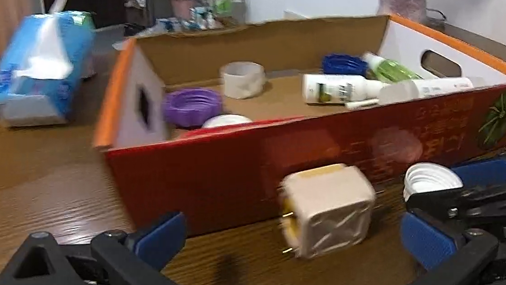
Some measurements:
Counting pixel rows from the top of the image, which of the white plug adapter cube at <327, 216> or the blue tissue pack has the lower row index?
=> the blue tissue pack
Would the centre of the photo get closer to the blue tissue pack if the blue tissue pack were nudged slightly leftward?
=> no
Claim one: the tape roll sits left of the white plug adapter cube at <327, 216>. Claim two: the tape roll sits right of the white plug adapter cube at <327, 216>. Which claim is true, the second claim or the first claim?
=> the first claim
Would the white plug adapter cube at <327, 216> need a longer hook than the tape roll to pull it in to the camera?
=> no
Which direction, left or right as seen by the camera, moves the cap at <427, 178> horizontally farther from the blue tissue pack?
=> right
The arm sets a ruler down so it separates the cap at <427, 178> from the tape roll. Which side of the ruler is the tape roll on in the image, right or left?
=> left
